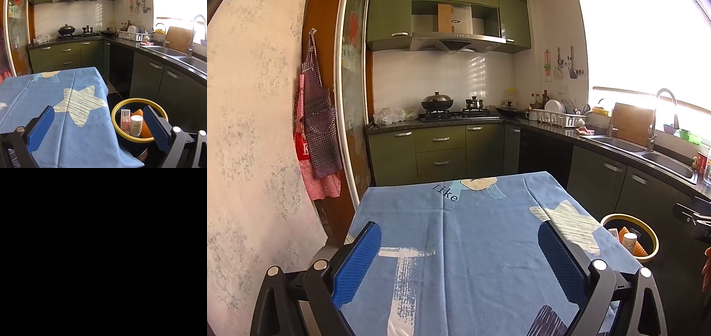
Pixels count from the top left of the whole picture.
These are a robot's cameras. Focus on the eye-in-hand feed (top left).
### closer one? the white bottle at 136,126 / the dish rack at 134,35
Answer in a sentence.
It looks like the white bottle is nearer.

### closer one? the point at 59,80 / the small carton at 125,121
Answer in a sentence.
It looks like the small carton at 125,121 is nearer.

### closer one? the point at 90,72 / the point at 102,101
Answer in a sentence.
It looks like the point at 102,101 is nearer.

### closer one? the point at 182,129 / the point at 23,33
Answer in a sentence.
It looks like the point at 182,129 is nearer.

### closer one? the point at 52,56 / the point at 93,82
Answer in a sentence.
It looks like the point at 93,82 is nearer.

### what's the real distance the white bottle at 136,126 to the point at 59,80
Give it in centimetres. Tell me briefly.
Around 43.6 centimetres, point to point.

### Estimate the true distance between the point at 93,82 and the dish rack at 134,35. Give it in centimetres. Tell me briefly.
Roughly 106.0 centimetres in a straight line.

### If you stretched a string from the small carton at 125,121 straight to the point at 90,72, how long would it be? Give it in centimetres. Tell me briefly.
32.3 centimetres

